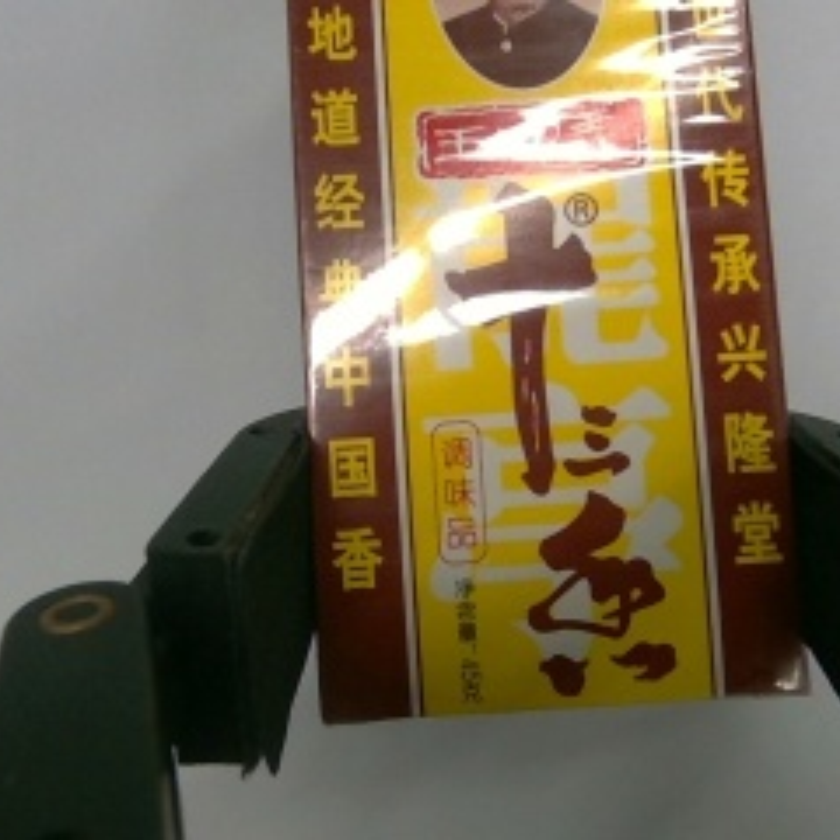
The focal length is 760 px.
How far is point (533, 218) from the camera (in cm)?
8.3
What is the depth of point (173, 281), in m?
0.137
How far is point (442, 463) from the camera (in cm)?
8.2
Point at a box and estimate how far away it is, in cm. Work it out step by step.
Location: (554, 558)
Edges: (308, 361), (776, 338)
Apparent span = √((776 − 308)² + (361 − 338)²) = 469 px
Real span ≈ 5.1 cm
Depth = focal length × real span ÷ apparent span = 760 × 5.1 ÷ 469 = 8.3 cm
